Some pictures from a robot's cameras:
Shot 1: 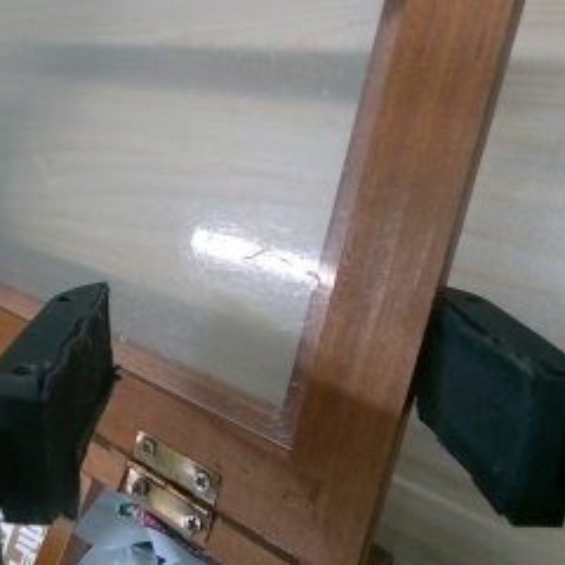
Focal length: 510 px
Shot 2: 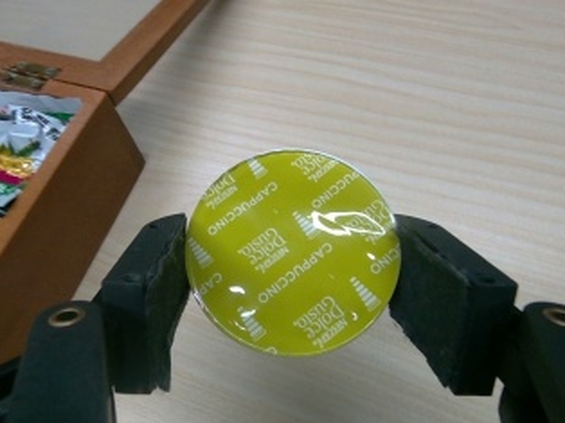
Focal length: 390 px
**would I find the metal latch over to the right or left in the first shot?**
left

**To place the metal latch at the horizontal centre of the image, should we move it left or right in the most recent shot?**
right

